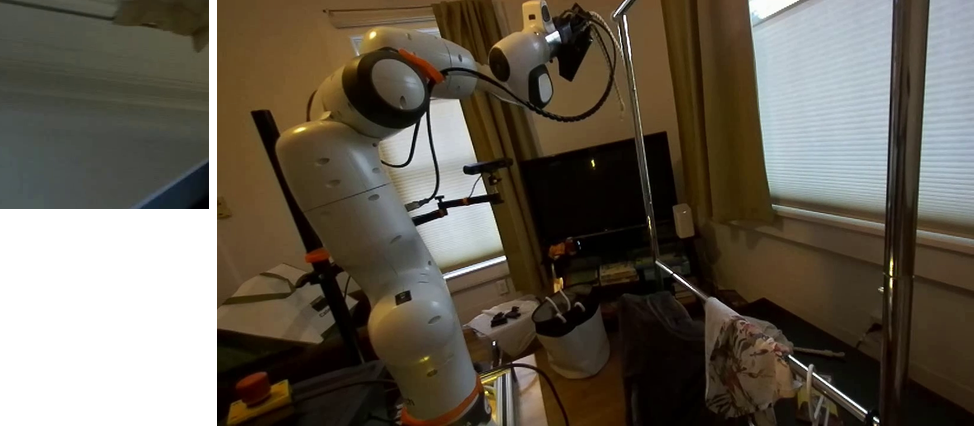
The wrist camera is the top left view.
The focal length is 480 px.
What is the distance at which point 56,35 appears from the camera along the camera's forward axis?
1.42 metres

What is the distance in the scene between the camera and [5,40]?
1.43 m

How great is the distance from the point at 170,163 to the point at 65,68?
426mm

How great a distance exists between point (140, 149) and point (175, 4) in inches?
18.04

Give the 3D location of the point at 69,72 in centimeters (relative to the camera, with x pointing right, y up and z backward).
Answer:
(-10.0, 9.9, -153.7)

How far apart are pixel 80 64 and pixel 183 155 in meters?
0.42

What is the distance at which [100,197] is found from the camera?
133.5 centimetres

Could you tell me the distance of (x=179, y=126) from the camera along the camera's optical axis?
1.56 m

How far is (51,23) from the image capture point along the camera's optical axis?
4.554 ft

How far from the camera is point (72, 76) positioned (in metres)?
1.55

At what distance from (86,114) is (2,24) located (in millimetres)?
345

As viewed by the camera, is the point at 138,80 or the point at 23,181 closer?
the point at 23,181

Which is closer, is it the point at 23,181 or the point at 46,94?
the point at 23,181

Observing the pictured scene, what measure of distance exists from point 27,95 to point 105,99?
0.23 m

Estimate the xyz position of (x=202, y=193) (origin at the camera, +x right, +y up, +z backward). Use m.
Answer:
(0.022, -0.020, -0.109)

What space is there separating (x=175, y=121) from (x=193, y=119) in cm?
6.9

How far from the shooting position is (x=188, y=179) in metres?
0.11

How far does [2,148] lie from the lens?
4.458ft

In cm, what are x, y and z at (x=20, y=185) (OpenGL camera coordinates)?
(-20.1, -20.0, -130.4)

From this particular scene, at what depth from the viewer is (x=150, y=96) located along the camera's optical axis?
1582mm
